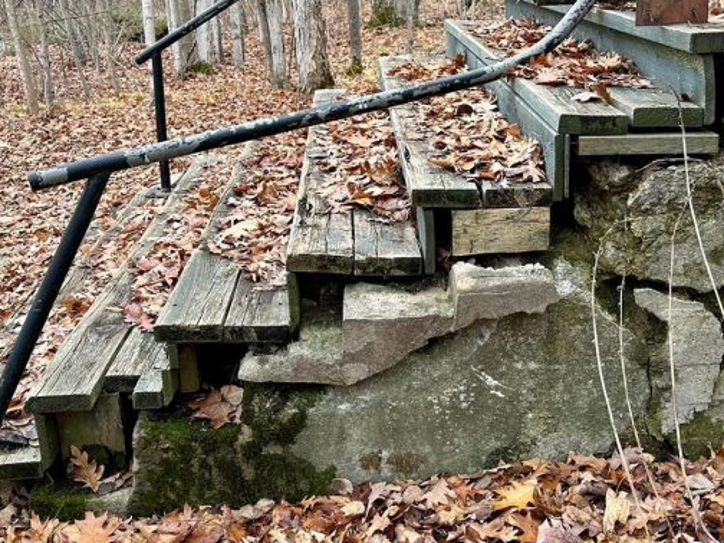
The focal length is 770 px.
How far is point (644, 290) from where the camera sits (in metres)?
2.71

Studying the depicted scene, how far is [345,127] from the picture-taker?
434 cm

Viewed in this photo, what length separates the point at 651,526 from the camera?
240 centimetres

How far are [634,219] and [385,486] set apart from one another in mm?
1287

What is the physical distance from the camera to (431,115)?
3702 mm

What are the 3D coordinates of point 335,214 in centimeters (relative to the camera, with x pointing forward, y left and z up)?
(309, 11, 23)

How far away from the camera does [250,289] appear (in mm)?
2989

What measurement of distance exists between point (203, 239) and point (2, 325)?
206 centimetres

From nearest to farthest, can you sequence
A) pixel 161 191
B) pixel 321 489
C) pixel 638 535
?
pixel 638 535, pixel 321 489, pixel 161 191

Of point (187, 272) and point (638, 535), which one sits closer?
point (638, 535)

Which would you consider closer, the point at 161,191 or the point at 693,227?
the point at 693,227

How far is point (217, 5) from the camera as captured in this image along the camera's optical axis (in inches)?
179

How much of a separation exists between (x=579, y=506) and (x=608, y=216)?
988 mm

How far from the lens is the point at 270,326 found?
8.87ft

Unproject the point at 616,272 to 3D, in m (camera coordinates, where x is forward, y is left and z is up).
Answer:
(2.71, -0.91, 0.00)

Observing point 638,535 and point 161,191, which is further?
point 161,191

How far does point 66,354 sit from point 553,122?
79.9 inches

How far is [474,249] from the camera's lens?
2.72 m

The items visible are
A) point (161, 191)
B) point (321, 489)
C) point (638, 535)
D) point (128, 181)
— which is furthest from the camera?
point (128, 181)

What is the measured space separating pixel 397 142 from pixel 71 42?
12025mm

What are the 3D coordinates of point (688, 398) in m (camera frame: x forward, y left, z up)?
(2.76, -1.18, -0.46)

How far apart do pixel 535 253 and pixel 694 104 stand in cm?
75

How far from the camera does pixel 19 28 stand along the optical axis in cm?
1121
